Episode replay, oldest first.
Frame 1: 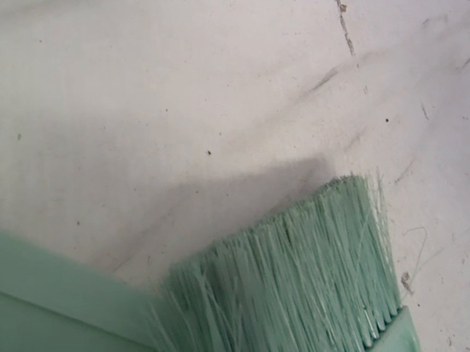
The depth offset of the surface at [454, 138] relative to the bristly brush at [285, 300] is 0.16 m.
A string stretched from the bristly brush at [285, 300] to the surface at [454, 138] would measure 0.22 m.
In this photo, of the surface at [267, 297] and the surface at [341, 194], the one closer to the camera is the surface at [267, 297].
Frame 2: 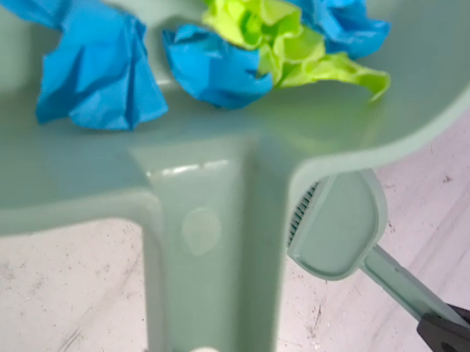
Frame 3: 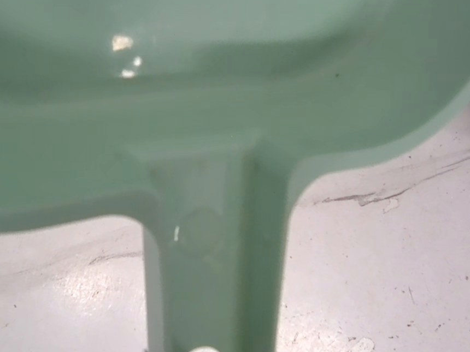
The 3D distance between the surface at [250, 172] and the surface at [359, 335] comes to 0.23 m.
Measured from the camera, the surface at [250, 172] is 0.08 m away.
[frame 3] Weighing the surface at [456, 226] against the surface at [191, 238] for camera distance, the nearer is the surface at [191, 238].
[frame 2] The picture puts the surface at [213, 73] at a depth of 0.09 m.
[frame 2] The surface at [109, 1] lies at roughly 0.07 m from the camera.
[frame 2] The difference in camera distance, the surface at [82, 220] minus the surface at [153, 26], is -0.02 m.
